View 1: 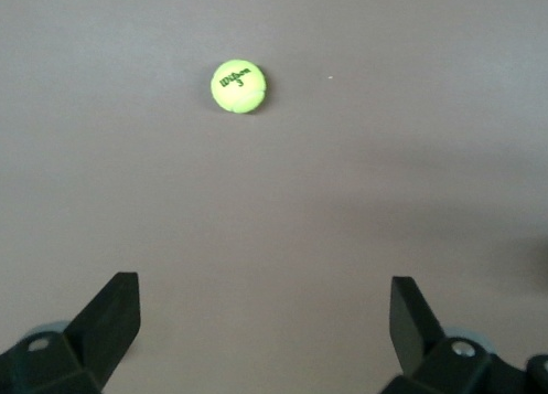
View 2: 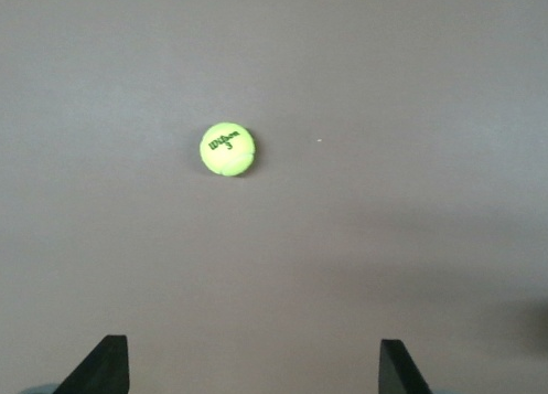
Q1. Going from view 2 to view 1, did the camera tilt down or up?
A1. Down

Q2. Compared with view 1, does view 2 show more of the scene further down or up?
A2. Up

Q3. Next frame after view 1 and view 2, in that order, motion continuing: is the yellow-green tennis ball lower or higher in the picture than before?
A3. Lower

